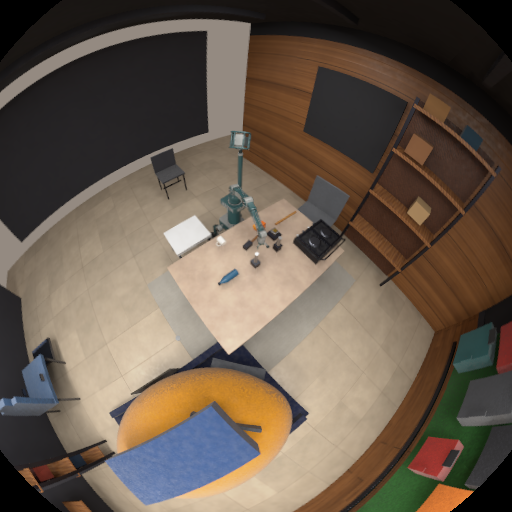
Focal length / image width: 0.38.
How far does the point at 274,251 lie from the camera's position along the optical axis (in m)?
2.047

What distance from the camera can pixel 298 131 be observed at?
8.914 ft

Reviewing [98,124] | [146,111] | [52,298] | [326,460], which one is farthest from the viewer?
[146,111]

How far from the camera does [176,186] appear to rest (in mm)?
3543

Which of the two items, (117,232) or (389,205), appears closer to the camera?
(389,205)

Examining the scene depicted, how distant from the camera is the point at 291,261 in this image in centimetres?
200.1

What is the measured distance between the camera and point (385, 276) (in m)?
2.852

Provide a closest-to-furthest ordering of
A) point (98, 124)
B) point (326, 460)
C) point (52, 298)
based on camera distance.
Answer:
1. point (326, 460)
2. point (52, 298)
3. point (98, 124)

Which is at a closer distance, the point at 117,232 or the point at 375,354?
the point at 375,354

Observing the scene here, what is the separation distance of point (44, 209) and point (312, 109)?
20.894 feet

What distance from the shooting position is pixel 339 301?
2.565m

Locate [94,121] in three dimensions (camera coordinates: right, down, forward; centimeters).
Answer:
(-363.4, -302.7, 249.5)

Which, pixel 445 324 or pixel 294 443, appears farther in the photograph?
pixel 445 324

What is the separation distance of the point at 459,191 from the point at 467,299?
174.2 centimetres

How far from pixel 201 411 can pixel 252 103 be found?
177.24 inches

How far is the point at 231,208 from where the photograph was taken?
217.5 centimetres

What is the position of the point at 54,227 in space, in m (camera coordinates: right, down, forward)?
(-4.807, -0.680, 2.779)

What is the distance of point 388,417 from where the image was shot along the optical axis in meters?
1.617

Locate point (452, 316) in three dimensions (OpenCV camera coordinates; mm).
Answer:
(3266, 1006, 1907)

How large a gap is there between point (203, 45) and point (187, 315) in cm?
599.5

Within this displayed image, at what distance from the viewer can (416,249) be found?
1.975 m

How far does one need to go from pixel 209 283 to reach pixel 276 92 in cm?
321.9

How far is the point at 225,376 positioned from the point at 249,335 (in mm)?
423
